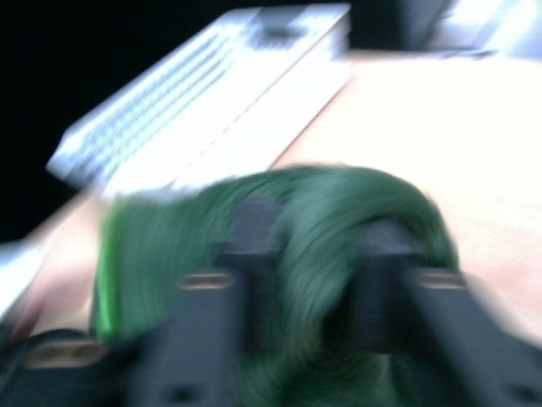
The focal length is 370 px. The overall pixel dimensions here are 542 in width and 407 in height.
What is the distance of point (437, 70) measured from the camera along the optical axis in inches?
15.89

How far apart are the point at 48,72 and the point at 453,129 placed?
524 millimetres

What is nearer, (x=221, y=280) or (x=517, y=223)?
(x=221, y=280)

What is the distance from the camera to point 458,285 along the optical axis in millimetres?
68

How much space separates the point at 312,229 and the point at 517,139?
0.29m

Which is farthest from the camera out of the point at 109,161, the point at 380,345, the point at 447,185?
the point at 109,161

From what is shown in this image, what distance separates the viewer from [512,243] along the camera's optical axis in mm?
243

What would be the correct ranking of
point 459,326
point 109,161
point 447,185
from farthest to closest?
point 109,161 > point 447,185 > point 459,326

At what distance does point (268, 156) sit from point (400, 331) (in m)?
0.32

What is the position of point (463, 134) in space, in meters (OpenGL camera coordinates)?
(0.172, 0.061, -0.326)

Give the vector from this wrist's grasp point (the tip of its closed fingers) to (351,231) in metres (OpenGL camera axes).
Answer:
(0.010, -0.001, 0.021)

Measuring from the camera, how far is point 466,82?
0.37 metres

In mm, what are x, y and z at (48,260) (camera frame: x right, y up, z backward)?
(-255, -65, -421)

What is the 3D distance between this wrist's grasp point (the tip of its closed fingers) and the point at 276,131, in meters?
0.28

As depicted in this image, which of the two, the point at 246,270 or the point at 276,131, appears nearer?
the point at 246,270

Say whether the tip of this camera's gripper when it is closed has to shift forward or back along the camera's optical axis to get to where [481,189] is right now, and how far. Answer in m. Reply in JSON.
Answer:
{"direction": "forward", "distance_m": 0.168}

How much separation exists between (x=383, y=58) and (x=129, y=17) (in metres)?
0.36

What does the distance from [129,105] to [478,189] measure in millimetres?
383

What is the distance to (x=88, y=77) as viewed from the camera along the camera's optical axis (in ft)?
1.77

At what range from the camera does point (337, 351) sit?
98 mm

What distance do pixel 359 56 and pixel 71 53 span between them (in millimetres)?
401

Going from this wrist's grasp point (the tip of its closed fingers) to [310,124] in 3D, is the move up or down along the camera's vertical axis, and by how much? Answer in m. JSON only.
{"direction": "up", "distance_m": 0.095}

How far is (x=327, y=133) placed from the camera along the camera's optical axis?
39.5 centimetres

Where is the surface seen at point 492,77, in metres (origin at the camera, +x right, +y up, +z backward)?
(0.222, 0.127, -0.365)

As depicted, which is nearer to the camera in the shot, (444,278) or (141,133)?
(444,278)

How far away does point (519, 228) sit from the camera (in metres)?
0.25

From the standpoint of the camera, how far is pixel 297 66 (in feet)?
1.23
